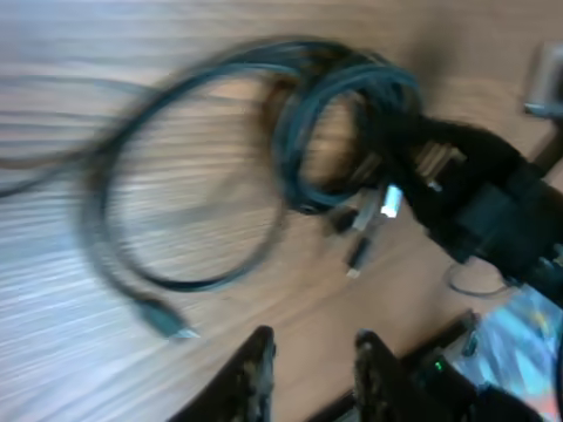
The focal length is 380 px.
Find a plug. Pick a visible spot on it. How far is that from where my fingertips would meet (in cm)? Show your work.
Where the fingertips would meet: at (316, 346), depth ≈ 9.5 cm
Plug: at (161, 317), depth ≈ 22.7 cm
Forward = object depth − fingertip depth = 22.7 − 9.5 = 13.2 cm
Right of the fingertips ≈ -9.4 cm
Down from the fingertips ≈ 2.9 cm
Distance = √(forward² + right² + down²) = √(13.2² + (-9.4)² + 2.9²) = 16.5 cm
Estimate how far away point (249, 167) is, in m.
0.22
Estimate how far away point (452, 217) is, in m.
0.22
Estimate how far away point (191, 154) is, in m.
0.19
